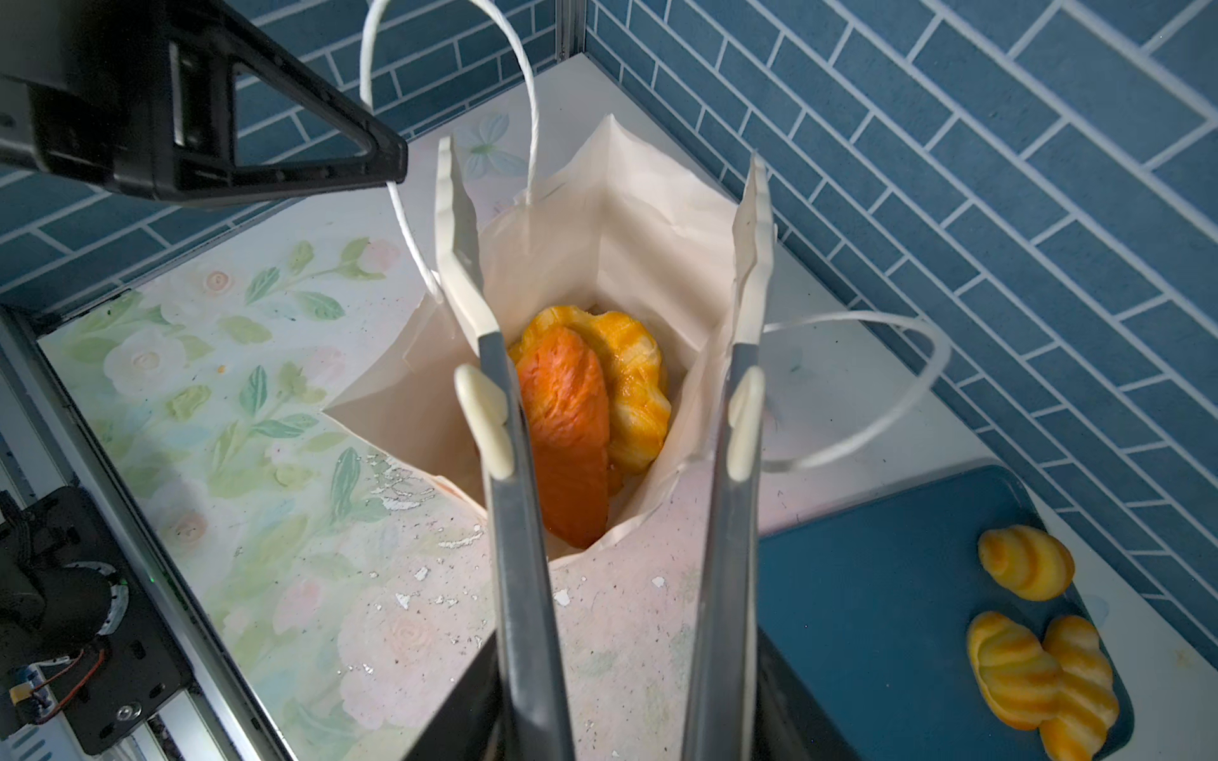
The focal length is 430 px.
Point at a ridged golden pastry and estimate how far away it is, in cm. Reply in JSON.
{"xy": [1025, 559], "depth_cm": 44.0}
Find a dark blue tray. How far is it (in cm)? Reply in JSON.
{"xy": [877, 585], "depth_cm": 44.8}
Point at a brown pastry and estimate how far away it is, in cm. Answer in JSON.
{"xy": [1072, 733], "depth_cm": 40.2}
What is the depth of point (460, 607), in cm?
39.5
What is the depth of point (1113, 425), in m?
0.433
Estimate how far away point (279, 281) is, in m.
0.469
